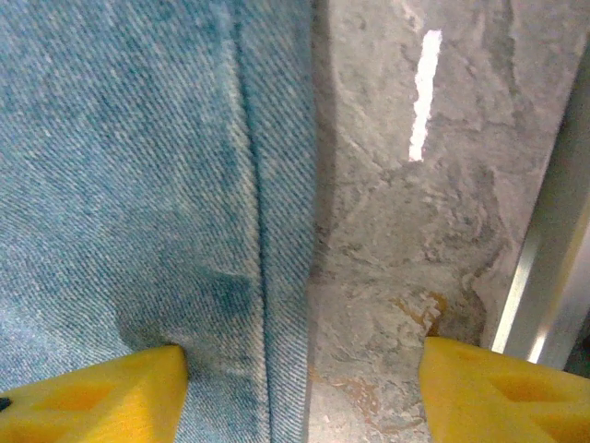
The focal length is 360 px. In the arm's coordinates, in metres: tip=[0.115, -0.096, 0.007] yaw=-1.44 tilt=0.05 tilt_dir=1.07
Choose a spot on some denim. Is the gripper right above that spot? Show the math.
Denim: pixel (159, 143)
Where the gripper would land: (300, 358)
Gap right in the picture: about -0.026 m
Gap up in the picture: about 0.057 m
Picture right, in the arm's axes = (cos(yaw), sin(yaw)) = (cos(-1.44), sin(-1.44)) = (0.130, -0.991)
Picture up, in the arm's axes = (-sin(yaw), cos(yaw)) = (0.991, 0.130)
Move = gap right * picture right + gap up * picture up = -0.026 * (0.130, -0.991) + 0.057 * (0.991, 0.130) = (0.053, 0.033) m
New position = tip + move = (0.115, -0.096) + (0.053, 0.033) = (0.168, -0.063) m
Distance to move = sqrt(0.053^2 + 0.033^2) = 0.062 m
Lined up (within 0.02 m)? 0.062 >= 0.02, so no
